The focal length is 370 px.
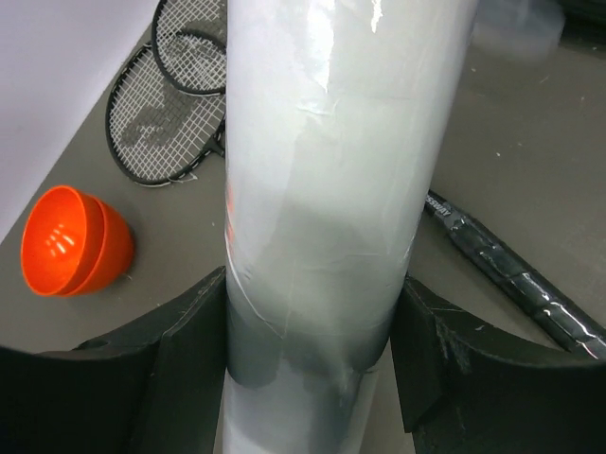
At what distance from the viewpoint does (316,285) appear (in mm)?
94

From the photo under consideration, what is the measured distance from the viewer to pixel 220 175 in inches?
15.62

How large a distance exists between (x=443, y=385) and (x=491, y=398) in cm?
2.3

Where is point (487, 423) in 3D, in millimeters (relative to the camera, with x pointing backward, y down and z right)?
(-63, 34, 31)

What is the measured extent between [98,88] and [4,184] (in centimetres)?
20.5

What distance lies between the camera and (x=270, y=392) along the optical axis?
11.4 centimetres

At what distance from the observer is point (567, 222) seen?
245 millimetres

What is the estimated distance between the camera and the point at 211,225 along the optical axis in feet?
1.26

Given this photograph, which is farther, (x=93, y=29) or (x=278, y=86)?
(x=93, y=29)

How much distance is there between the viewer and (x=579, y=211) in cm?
24.4

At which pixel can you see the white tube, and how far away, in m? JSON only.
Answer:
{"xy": [323, 189], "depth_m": 0.083}

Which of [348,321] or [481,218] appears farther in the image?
[481,218]

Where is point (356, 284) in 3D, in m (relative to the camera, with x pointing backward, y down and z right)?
(-0.095, 0.015, 0.012)

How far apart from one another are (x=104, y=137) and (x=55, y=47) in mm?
140

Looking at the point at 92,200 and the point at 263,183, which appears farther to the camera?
the point at 92,200

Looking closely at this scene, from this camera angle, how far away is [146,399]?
69 mm

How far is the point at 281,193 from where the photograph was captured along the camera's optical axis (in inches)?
3.38

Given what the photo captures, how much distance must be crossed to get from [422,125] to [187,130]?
0.40 metres
